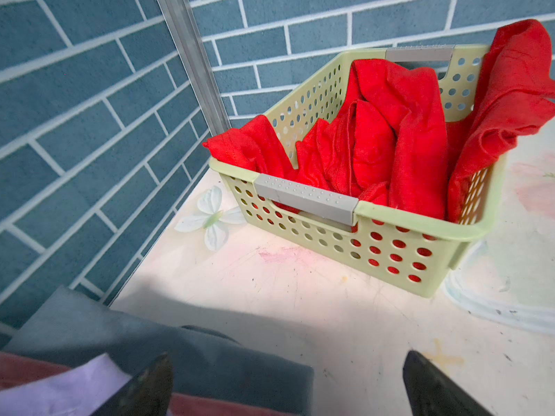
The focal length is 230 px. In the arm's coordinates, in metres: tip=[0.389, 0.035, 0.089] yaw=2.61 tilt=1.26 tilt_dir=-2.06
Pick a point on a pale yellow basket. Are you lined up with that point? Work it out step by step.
Pale yellow basket: at (412, 231)
Going straight down, the gripper lands at: (304, 402)
Offset right in the picture ≈ 0.073 m
Offset up in the picture ≈ 0.059 m
Picture right, in the arm's axes = (cos(yaw), sin(yaw)) = (cos(2.61), sin(2.61)) = (-0.862, 0.507)
Picture up, in the arm's axes = (-sin(yaw), cos(yaw)) = (-0.507, -0.862)
Move = offset right · picture right + offset up · picture up = 0.073 · (-0.862, 0.507) + 0.059 · (-0.507, -0.862) = (-0.093, -0.014) m
Goal = tip + move = (0.389, 0.035) + (-0.093, -0.014) = (0.296, 0.021) m
Distance to move = √((-0.093)² + (-0.014)²) = 0.094 m
Lined up (within 0.02 m)? 0.094 ≥ 0.02, so no
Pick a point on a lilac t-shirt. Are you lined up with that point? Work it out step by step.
Lilac t-shirt: at (52, 389)
Going straight down, the gripper lands at: (304, 402)
Offset right in the picture ≈ -0.122 m
Offset up in the picture ≈ -0.002 m
Picture right, in the arm's axes = (cos(yaw), sin(yaw)) = (cos(2.61), sin(2.61)) = (-0.862, 0.507)
Picture up, in the arm's axes = (-sin(yaw), cos(yaw)) = (-0.507, -0.862)
Move = offset right · picture right + offset up · picture up = -0.122 · (-0.862, 0.507) + (-0.002) · (-0.507, -0.862) = (0.106, -0.060) m
Goal = tip + move = (0.389, 0.035) + (0.106, -0.060) = (0.495, -0.025) m
Distance to move = √(0.106² + (-0.060)²) = 0.122 m
Lined up (within 0.02 m)? 0.122 ≥ 0.02, so no
